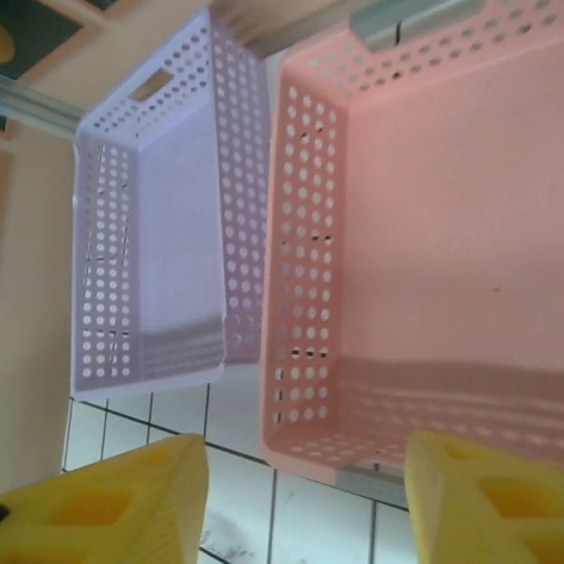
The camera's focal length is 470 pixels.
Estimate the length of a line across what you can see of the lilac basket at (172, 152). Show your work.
Real size ~ 33.2 cm
Edge pixels: (167, 388), (174, 35)
Size in the image = sqrt((174 - 167)**2 + (388 - 35)**2) = 353 px
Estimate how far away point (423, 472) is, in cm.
8.2
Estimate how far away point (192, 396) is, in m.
0.496
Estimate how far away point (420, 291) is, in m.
0.339
